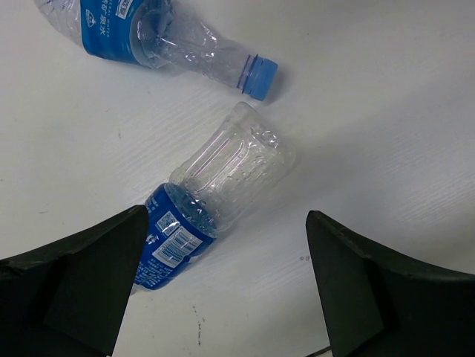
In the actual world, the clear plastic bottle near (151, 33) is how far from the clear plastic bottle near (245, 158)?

126 millimetres

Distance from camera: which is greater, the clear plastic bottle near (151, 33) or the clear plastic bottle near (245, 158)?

the clear plastic bottle near (245, 158)

